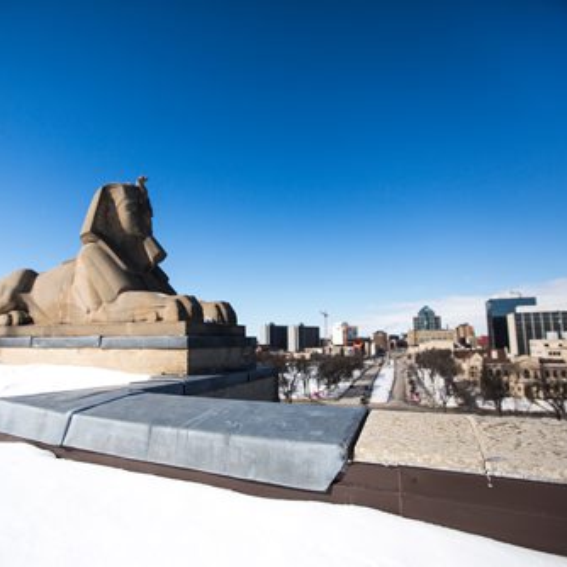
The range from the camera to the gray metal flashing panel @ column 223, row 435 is 258.6 centimetres.
